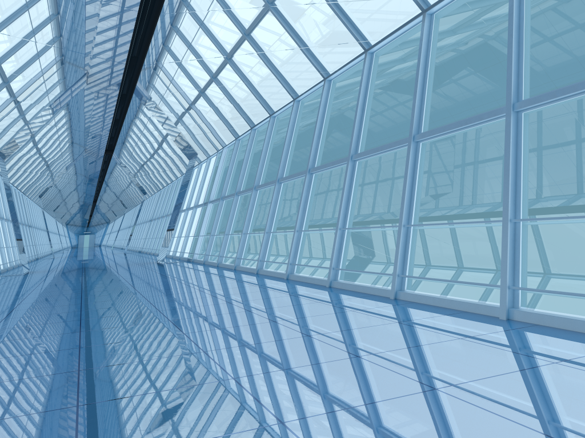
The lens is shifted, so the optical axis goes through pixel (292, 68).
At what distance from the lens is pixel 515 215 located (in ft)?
17.4

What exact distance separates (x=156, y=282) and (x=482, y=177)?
40.2m

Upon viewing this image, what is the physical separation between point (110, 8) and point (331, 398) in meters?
4.67

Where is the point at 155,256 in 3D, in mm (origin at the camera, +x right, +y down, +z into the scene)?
(-7550, 10338, 26578)

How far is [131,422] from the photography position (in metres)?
2.71

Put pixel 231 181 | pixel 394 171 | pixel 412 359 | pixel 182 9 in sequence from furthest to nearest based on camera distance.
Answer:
pixel 394 171, pixel 231 181, pixel 182 9, pixel 412 359

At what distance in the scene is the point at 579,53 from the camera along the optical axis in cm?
5225

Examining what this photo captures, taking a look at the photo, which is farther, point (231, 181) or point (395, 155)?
point (395, 155)

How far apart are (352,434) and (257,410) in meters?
0.66

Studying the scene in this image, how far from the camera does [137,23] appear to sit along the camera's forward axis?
21.1 feet

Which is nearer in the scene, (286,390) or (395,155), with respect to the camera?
(286,390)

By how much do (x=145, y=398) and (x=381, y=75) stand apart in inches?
1670

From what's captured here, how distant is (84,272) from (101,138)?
20.7 ft

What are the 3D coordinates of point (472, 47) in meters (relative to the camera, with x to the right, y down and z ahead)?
(18.76, -2.19, 50.49)

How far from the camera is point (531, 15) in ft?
174

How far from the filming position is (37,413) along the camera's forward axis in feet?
9.69

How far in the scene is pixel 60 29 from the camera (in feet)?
21.6

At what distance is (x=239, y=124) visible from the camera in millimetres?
15685

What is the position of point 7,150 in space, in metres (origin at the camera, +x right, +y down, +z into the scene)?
(-9.97, 2.86, 16.90)

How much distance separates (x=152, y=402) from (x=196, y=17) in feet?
14.0

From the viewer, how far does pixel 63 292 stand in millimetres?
10001

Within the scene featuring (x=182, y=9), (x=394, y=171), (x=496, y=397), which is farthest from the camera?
(x=394, y=171)

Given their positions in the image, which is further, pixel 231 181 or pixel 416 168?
pixel 231 181
